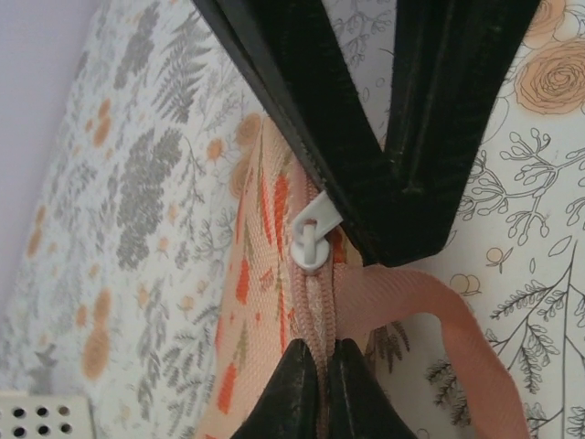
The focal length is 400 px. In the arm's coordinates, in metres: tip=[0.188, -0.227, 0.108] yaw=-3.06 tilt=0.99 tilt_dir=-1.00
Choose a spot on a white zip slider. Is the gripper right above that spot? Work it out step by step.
White zip slider: at (310, 246)
Spot straight below the gripper: (454, 368)
Offset right in the image ≈ 0.009 m (measured parallel to the ground, though from here the point appears left of the landing spot)
Offset up in the image ≈ 0.023 m
Image right, in the arm's axes = (cos(yaw), sin(yaw)) = (cos(-3.06), sin(-3.06)) = (-0.997, -0.082)
Image up, in the arm's axes = (-sin(yaw), cos(yaw)) = (0.082, -0.997)
Move = offset right * image right + offset up * image up = 0.009 * (-0.997, -0.082) + 0.023 * (0.082, -0.997) = (-0.007, -0.024) m
Target = tip + move = (0.188, -0.227) + (-0.007, -0.024) = (0.181, -0.251) m
Distance to move = sqrt((-0.007)^2 + (-0.024)^2) = 0.025 m
Lined up (within 0.02 m)? 0.025 >= 0.02, so no
